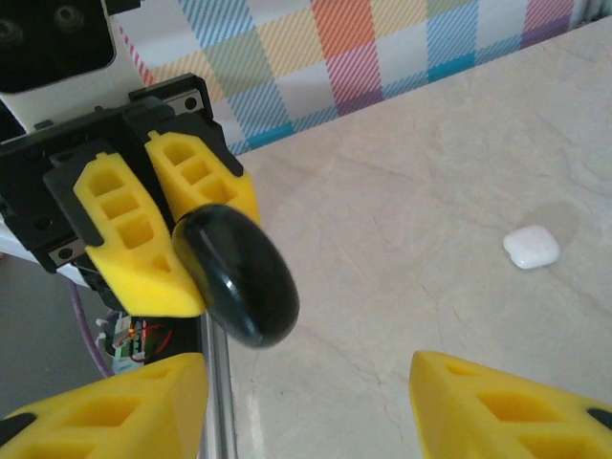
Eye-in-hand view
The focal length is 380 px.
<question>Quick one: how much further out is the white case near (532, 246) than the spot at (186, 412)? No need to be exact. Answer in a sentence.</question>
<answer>The white case near (532, 246) is farther from the camera than the spot at (186, 412) by 0.30 meters.</answer>
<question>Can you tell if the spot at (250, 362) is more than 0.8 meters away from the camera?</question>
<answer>No</answer>
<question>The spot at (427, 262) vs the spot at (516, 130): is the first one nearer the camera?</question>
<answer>Yes</answer>
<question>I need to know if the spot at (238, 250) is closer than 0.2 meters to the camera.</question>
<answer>Yes</answer>
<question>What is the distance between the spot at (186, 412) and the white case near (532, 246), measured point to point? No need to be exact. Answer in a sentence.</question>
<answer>Measured in 3D, the distance from the spot at (186, 412) to the white case near (532, 246) is 0.40 meters.</answer>
